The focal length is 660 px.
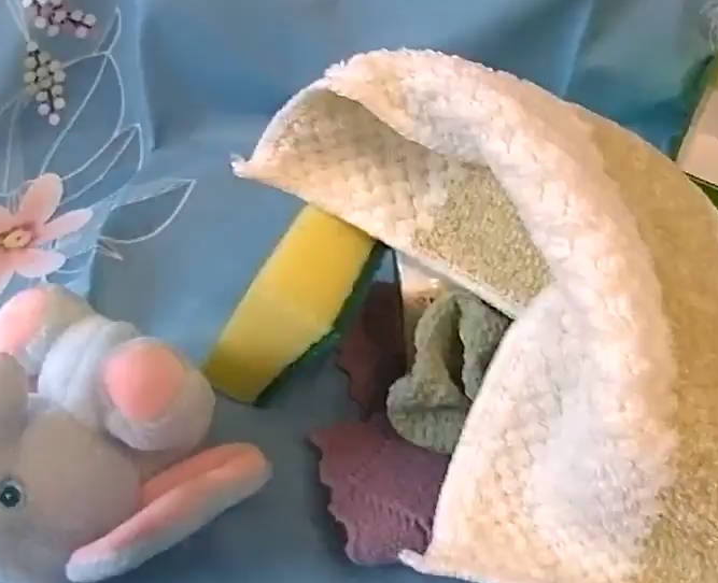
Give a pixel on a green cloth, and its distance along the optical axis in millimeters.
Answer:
[447,368], 191 millimeters

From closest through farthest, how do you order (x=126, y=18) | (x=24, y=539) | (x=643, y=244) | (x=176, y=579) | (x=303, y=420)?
(x=643, y=244) < (x=24, y=539) < (x=176, y=579) < (x=303, y=420) < (x=126, y=18)

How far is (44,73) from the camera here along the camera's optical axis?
1.232 feet

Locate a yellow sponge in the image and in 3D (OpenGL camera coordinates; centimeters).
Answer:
[296,298], at (-1.8, -0.2, -18.9)

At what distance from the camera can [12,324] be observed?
0.21 m

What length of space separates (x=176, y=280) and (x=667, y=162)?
22.5cm

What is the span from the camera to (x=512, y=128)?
151 mm

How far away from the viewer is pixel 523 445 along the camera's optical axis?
169 mm

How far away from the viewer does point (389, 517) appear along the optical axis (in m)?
0.19

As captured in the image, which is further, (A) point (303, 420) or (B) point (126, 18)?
(B) point (126, 18)

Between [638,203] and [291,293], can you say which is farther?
[291,293]

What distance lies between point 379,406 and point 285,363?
0.160 ft

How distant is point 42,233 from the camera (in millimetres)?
383

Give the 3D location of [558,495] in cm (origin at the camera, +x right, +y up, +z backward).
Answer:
(5.2, -5.2, -16.2)

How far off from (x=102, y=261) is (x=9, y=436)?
0.15 metres

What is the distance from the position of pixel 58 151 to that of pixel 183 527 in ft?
1.06

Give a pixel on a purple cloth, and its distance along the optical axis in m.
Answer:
[382, 486], 0.202 m

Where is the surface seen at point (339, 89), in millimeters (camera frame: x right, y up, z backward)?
(-5, 52, -166)

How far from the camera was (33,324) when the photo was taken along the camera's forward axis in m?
0.21

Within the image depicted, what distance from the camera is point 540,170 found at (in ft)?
0.48
